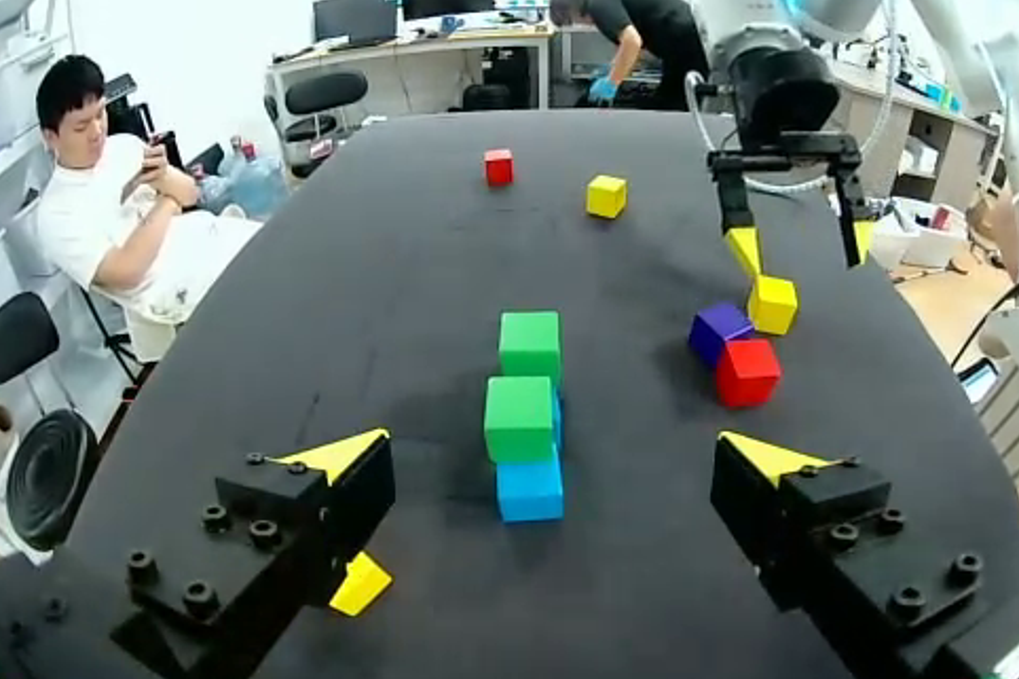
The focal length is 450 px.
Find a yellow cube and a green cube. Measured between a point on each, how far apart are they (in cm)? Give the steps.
Yellow cube: at (607, 191), depth ≈ 42.4 cm
Green cube: at (519, 409), depth ≈ 19.0 cm
Gap across the image ≈ 15.6 cm
Depth gap = 42.4 − 19.0 = 23.4 cm
Distance = √(gap across the image² + depth gap²) = √(15.6² + 23.4²) = 28.1 cm
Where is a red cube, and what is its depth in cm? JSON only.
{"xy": [749, 366], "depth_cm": 24.3}
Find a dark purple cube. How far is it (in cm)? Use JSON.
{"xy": [721, 324], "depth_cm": 27.2}
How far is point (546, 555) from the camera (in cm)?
18.7
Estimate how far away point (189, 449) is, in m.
0.212
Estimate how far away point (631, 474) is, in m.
0.223
